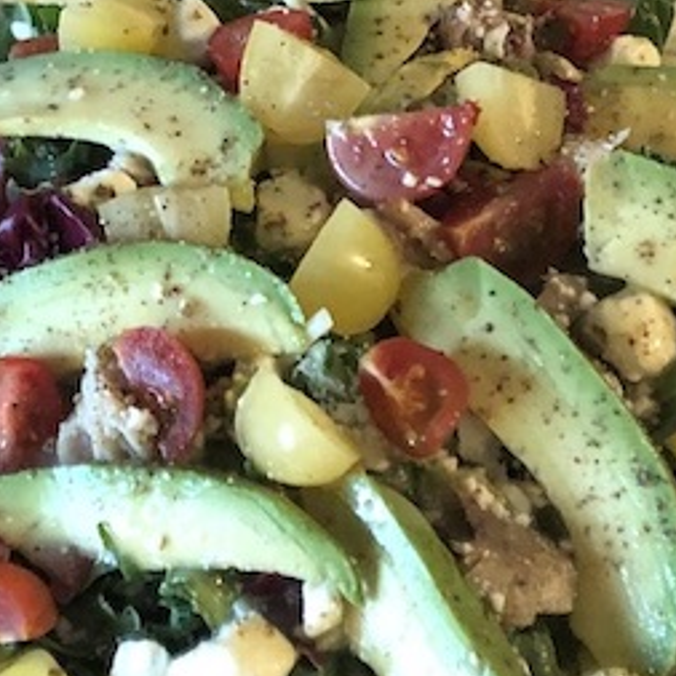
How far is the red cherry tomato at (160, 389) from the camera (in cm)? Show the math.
Opposite edges: (131, 329), (194, 460)
True size ≈ 2.8 cm
Apparent size = √((194 - 131)² + (460 - 329)²) = 145 px
Focal length ≈ 1690 px
Distance from the camera = focal length × true size / apparent size = 1690 × 2.8 / 145 = 32.6 cm
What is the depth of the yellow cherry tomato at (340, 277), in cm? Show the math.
Opposite edges: (373, 212), (307, 319)
True size ≈ 2.5 cm
Apparent size = √((373 - 307)² + (319 - 212)²) = 126 px
Distance from the camera = focal length × true size / apparent size = 1690 × 2.5 / 126 = 33.5 cm
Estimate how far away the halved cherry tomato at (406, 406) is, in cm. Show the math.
Opposite edges: (413, 340), (413, 459)
True size ≈ 2.3 cm
Apparent size = 459 - 340 = 119 px
Distance from the camera = focal length × true size / apparent size = 1690 × 2.3 / 119 = 32.7 cm
